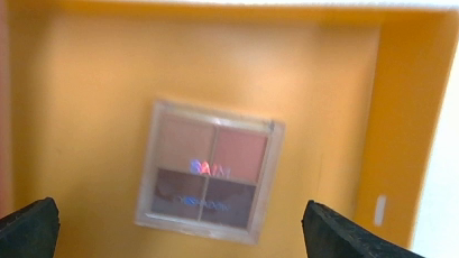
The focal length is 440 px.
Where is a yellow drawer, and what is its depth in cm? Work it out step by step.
Location: (84, 88)
Endpoints: (13, 188), (420, 193)
Apparent size = sqrt((420 - 13)^2 + (193 - 188)^2) = 407 px
Physical size ≈ 20.1 cm
Distance = focal length * physical size / apparent size = 440 * 20.1 / 407 = 21.7 cm
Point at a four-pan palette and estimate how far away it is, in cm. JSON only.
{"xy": [210, 172], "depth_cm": 24.1}
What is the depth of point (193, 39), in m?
0.23
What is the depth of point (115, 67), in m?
0.23
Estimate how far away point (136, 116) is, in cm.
23.5
